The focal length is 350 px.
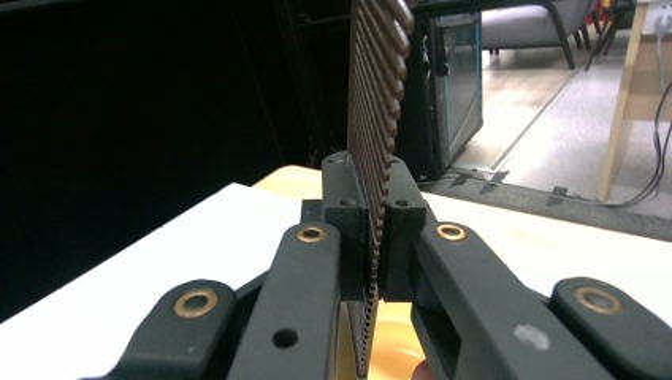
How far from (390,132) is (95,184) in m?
1.126

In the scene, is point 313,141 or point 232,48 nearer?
point 232,48

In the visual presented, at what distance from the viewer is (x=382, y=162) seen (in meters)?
0.071

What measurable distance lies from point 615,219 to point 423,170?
75.4cm

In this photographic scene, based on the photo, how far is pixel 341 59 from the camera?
4.224 feet

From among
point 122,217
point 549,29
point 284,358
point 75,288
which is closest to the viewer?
point 284,358

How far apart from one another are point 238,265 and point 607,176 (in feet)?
4.774

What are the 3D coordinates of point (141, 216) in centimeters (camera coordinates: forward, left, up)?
(106.5, 60.1, -8.3)

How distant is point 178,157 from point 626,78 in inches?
57.32

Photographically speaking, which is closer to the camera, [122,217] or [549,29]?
[122,217]

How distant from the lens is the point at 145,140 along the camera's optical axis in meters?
1.029

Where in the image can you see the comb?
(378, 78)

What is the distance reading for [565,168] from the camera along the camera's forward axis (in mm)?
1588

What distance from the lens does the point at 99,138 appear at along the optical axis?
0.944m

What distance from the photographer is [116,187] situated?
1.001 m

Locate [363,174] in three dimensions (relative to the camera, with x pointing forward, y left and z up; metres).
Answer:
(0.092, -0.008, 0.004)

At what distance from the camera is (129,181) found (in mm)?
1020

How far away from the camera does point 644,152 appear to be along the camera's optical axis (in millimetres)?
1535
